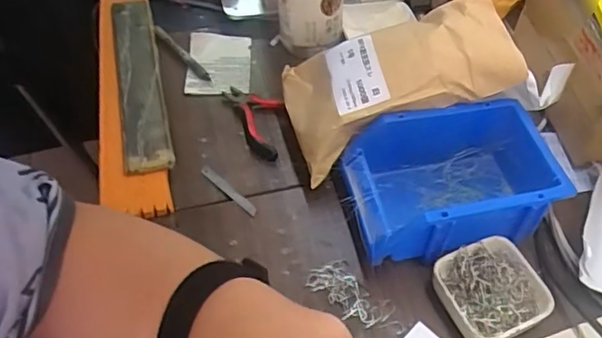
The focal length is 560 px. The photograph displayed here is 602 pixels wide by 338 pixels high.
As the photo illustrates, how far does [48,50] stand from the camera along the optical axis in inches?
31.59

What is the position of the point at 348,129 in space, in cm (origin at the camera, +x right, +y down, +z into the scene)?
(4.5, -3.7, 51.9)

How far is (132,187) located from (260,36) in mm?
271

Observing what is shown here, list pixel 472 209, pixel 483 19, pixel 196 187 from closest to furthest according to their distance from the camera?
pixel 472 209 → pixel 483 19 → pixel 196 187

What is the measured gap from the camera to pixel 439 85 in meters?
0.50

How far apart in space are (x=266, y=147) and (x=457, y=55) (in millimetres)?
209

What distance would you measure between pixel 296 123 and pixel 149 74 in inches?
7.16

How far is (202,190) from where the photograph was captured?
1.818 feet

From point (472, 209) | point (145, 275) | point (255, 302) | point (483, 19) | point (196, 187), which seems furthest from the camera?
point (196, 187)

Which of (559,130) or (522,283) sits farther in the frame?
(559,130)

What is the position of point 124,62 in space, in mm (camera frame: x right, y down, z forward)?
(-194, -120, 643)

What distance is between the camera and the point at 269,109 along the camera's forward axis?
61.8 centimetres

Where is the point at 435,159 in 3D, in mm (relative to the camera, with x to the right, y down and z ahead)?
(135, -10, 548)

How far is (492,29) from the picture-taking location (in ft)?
1.62

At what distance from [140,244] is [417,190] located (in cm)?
28.3

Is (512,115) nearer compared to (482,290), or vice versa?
(482,290)

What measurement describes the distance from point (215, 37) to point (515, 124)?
38.1 centimetres

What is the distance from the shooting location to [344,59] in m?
0.54

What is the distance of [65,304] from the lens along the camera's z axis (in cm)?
35.6

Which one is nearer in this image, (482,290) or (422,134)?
(482,290)

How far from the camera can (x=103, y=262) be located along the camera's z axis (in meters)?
0.35

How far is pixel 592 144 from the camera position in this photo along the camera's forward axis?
53.5 centimetres

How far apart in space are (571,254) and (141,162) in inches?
16.39
